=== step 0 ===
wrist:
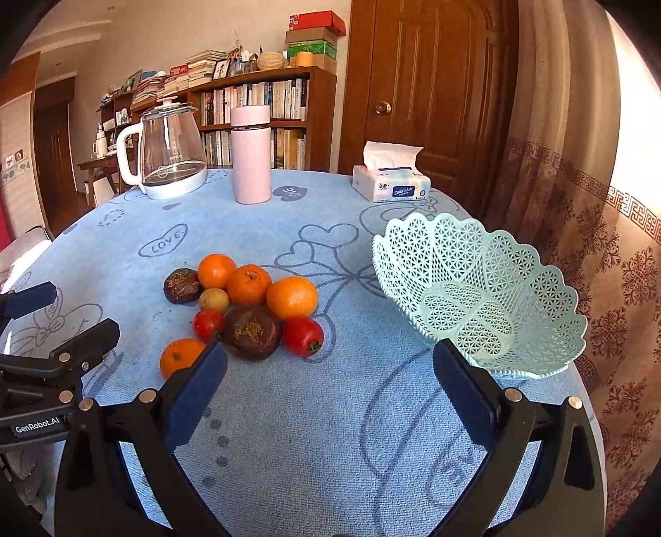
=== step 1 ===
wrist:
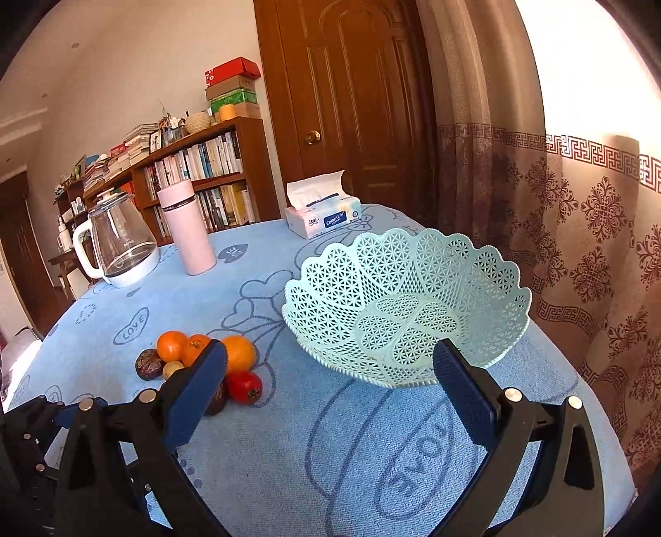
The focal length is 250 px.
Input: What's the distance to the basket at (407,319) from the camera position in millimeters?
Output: 241
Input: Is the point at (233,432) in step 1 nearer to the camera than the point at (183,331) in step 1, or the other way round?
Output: point at (233,432) in step 1
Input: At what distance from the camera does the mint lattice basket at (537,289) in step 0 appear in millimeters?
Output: 207
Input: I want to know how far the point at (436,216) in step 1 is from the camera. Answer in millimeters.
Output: 1204
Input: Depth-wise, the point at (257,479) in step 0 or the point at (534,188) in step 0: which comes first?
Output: point at (257,479) in step 0
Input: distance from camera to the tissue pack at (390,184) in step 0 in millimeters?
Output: 419
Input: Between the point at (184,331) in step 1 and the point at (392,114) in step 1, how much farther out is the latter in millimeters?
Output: 739
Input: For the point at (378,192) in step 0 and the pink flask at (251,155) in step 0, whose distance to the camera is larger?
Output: point at (378,192) in step 0
